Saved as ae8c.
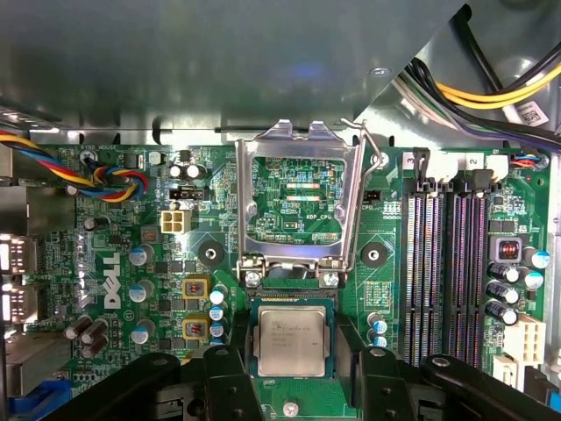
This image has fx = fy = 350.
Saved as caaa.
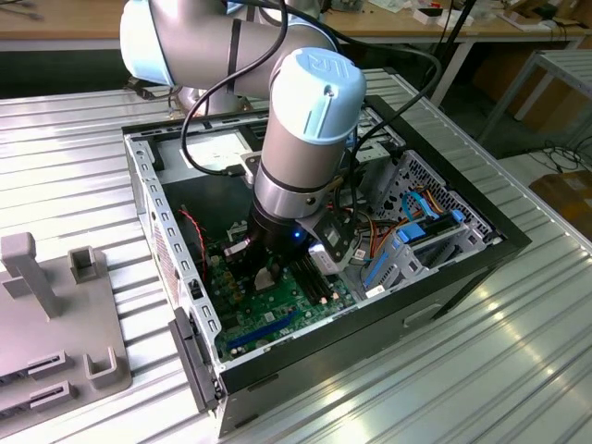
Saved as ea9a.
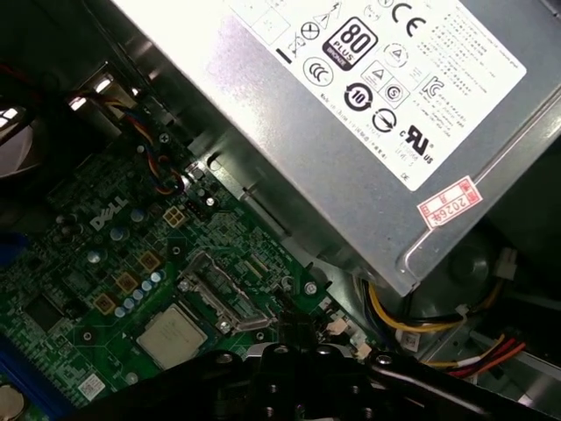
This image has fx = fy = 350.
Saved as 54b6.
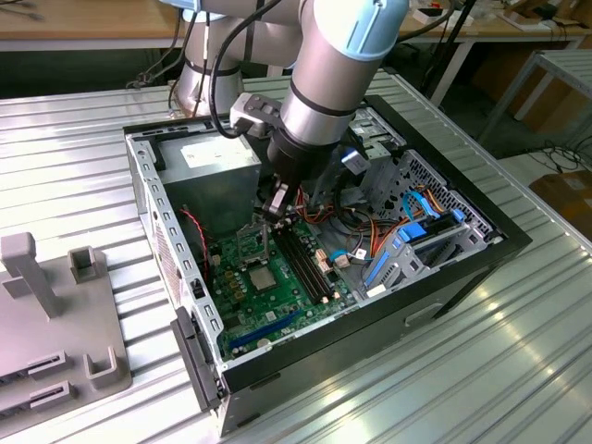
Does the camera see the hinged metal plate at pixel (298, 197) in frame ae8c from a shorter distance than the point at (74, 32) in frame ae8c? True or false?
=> false
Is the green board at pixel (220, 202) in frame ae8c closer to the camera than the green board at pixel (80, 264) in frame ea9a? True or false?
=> true
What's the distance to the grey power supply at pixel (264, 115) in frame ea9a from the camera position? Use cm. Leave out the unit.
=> 8.1
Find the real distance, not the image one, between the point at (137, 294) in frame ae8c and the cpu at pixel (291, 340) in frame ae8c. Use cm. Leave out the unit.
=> 7.1
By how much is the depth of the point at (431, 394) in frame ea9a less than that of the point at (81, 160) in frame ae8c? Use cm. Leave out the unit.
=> 7.2
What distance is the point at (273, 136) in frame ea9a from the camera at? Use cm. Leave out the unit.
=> 8.1
